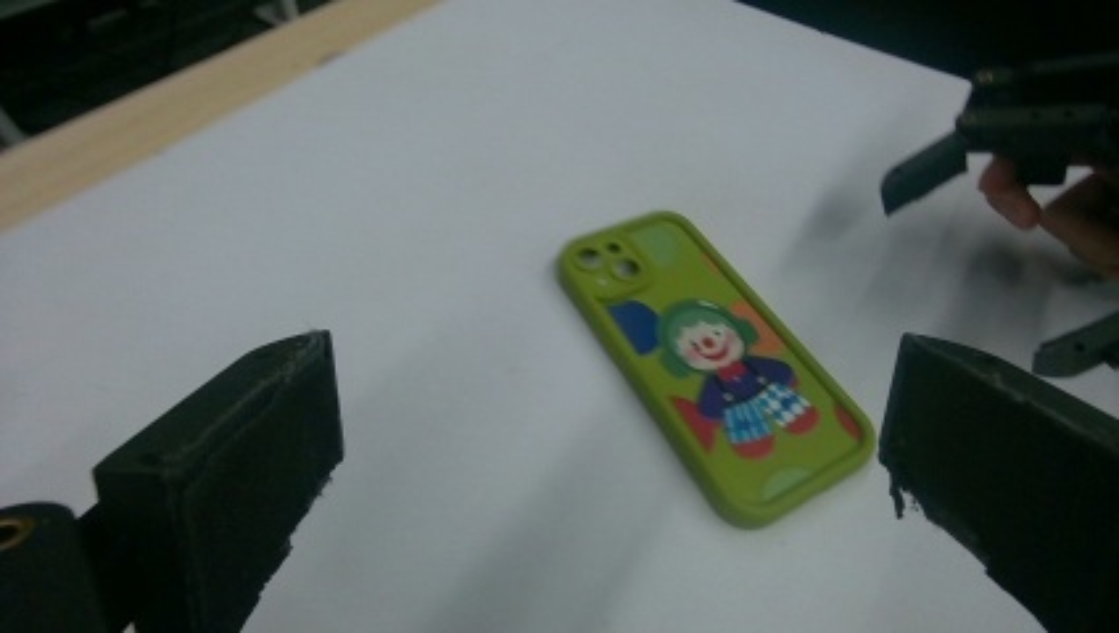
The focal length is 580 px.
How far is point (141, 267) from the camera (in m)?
0.27
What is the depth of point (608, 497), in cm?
21.7
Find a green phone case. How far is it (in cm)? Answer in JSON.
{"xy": [766, 428], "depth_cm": 22.7}
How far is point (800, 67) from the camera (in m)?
0.41
